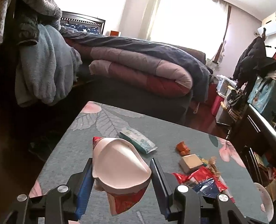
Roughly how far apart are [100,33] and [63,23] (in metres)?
1.088

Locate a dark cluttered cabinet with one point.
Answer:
[269,128]

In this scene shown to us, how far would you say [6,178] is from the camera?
1.617 ft

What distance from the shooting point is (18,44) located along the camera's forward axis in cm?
32.2

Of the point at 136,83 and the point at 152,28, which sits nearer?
the point at 136,83

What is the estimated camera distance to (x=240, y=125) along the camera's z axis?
1.283m

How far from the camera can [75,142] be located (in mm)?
276

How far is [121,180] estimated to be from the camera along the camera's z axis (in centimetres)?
8.9

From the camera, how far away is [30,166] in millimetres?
642

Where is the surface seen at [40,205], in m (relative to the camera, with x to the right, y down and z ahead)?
(-0.053, 0.051, 0.053)

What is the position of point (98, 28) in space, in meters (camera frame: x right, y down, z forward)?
(-0.743, -1.694, 2.433)

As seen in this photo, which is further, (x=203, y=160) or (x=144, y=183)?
(x=203, y=160)

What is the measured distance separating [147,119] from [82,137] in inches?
8.67

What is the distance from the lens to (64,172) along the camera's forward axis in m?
0.204

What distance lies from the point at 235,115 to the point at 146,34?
8.341ft

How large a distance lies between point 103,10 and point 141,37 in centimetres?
110.5

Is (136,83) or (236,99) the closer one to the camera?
(136,83)

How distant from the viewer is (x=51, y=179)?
182 millimetres
